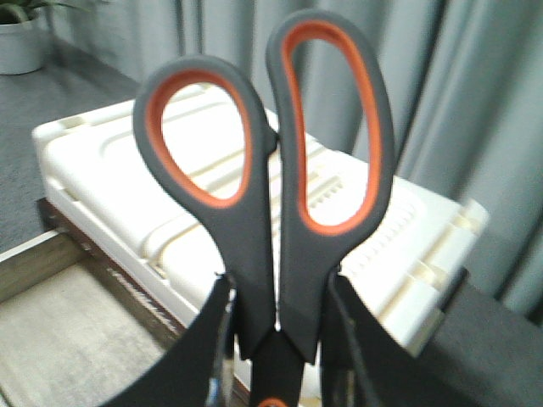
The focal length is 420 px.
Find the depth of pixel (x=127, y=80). 96.7 cm.
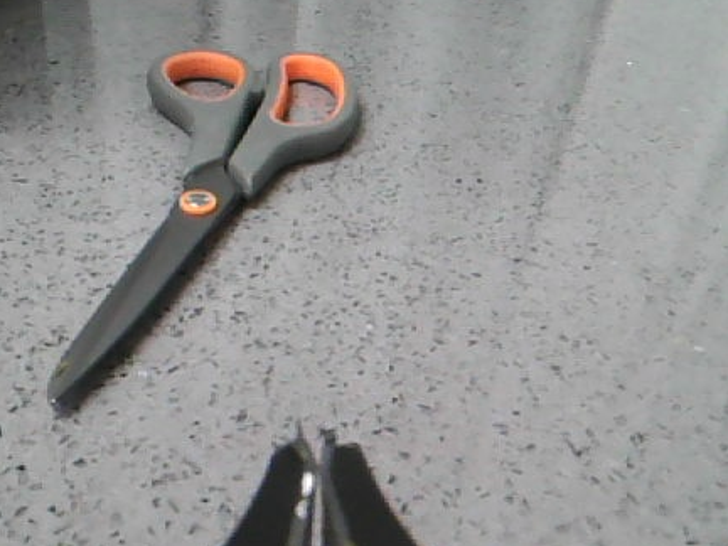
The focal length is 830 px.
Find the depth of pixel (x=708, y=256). 26.9 cm.
